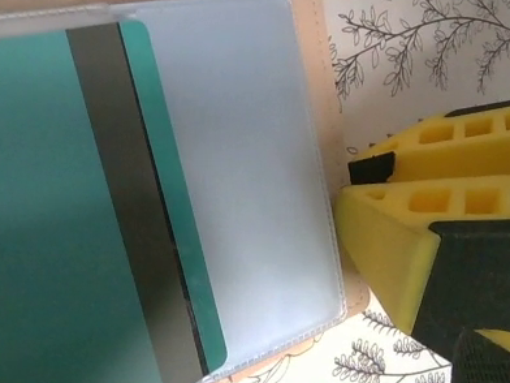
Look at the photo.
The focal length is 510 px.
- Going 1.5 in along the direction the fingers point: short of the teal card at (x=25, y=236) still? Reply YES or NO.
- NO
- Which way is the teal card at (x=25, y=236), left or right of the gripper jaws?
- That's left.
